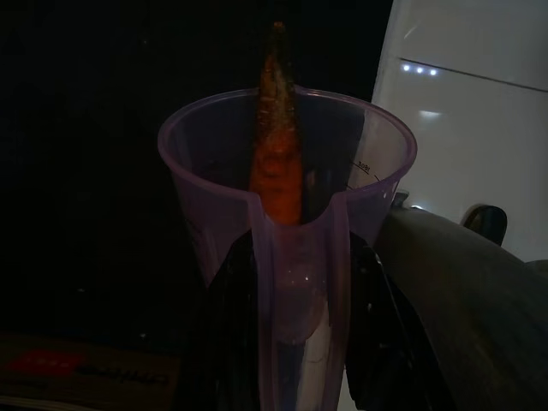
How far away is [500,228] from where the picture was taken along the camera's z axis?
63.2 centimetres

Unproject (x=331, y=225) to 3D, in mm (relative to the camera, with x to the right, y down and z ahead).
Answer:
(13, 6, 88)

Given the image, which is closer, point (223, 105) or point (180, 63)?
point (223, 105)

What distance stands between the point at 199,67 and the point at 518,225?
0.612m

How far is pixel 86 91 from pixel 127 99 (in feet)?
0.193

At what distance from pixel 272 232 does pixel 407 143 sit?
0.075 metres

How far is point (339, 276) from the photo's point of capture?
0.266ft

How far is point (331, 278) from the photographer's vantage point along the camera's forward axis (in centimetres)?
8.2

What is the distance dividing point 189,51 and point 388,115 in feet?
1.330

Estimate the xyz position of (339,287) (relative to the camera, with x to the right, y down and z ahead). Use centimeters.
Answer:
(1.4, 2.0, 8.0)

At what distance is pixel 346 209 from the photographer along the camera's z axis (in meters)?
0.091

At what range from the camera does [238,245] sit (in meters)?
0.086

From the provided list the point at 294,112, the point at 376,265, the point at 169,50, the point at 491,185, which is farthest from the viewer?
the point at 491,185

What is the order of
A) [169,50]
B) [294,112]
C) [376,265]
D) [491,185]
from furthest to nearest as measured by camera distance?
1. [491,185]
2. [169,50]
3. [294,112]
4. [376,265]

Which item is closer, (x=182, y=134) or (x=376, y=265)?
(x=376, y=265)

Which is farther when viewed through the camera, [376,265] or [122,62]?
[122,62]

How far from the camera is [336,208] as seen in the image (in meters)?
0.090

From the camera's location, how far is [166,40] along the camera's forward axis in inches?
18.70

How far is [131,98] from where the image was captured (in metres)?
0.478

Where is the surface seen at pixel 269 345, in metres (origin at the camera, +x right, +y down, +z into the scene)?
(-0.002, 0.033, 0.080)

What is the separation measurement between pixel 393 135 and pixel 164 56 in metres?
0.426

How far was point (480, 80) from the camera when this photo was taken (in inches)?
23.67

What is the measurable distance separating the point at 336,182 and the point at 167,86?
38.5 centimetres
